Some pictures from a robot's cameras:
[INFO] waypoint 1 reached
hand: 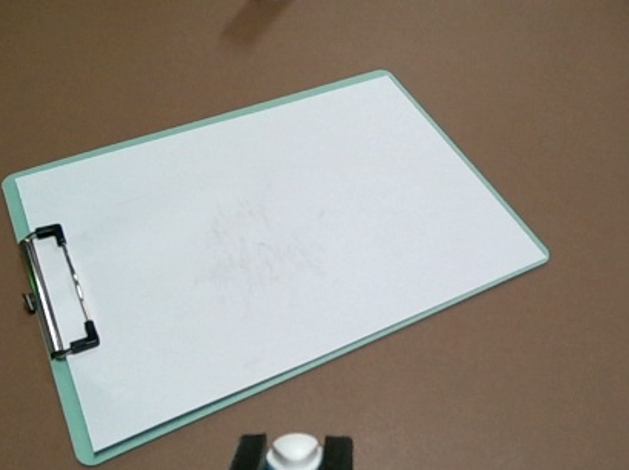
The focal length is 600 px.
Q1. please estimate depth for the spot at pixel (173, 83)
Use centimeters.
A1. About 49 centimetres

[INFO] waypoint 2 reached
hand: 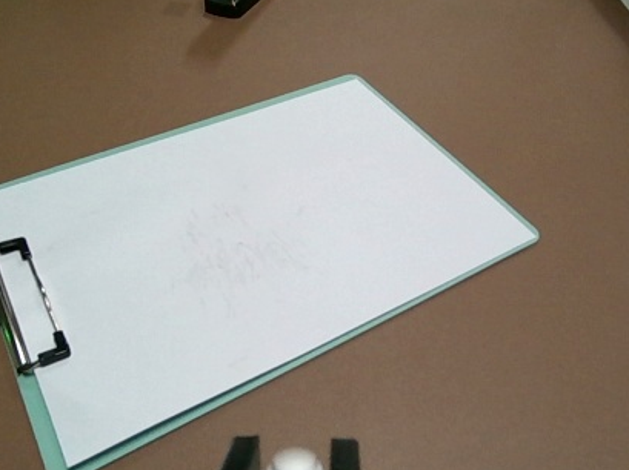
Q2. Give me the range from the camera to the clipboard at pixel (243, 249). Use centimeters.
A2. About 37 centimetres

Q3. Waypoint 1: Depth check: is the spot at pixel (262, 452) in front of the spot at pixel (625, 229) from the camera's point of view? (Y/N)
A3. Y

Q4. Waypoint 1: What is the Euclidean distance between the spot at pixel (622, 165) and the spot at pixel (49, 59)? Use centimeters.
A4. About 47 centimetres

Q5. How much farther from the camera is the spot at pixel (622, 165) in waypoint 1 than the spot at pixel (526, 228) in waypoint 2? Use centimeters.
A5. 7 centimetres

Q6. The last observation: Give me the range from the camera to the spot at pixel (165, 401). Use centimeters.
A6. About 29 centimetres

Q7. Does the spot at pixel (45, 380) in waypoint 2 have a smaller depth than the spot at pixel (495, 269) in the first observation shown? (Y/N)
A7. Y

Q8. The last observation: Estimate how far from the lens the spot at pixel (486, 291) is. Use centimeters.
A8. About 35 centimetres

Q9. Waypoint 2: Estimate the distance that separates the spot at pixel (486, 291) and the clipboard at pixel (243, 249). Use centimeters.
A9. About 15 centimetres

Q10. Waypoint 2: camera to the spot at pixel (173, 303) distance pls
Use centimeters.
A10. About 34 centimetres

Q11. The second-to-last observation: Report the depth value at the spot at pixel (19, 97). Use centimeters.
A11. About 47 centimetres

